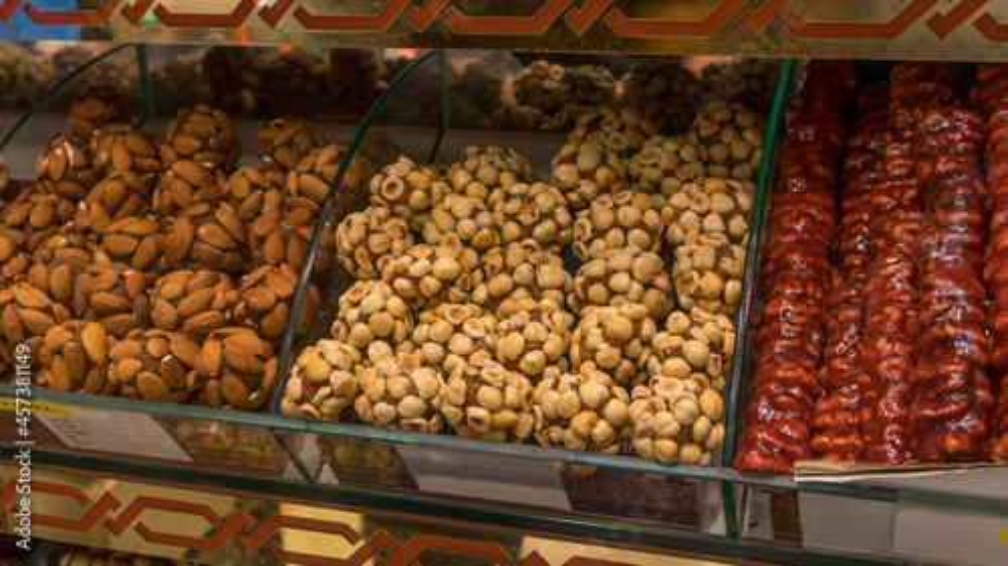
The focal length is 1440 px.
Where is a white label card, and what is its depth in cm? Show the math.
Location: (486, 476)
Edge pixels: (400, 456), (565, 490)
Size in the image = sqrt((565 - 400)^2 + (490 - 456)^2) = 168 px
True size: about 8.5 cm
Depth = focal length * true size / size in the image = 1440 * 8.5 / 168 = 72.9 cm
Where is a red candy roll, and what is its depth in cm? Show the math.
Location: (799, 274)
Edge pixels: (771, 468), (827, 61)
Size in the image = sqrt((827 - 771)^2 + (468 - 61)^2) = 411 px
True size: about 22.0 cm
Depth = focal length * true size / size in the image = 1440 * 22.0 / 411 = 77.1 cm
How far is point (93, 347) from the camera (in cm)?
81.3
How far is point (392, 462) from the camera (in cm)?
73.7
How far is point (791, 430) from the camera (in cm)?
71.9
